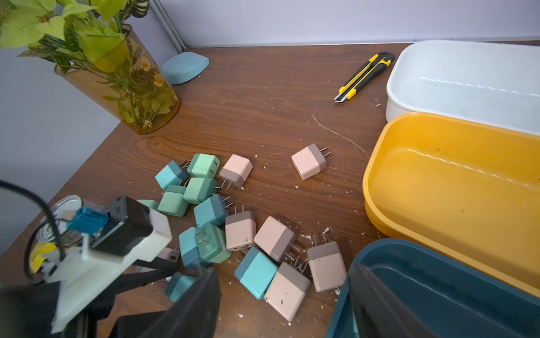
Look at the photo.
measured fingertip distance to the stored teal-blue plug at (211, 211) ... 248 mm
left or right from the gripper to the yellow box at (450, 183) ... Right
end effector approach distance the yellow box at (450, 183) ... 176 mm
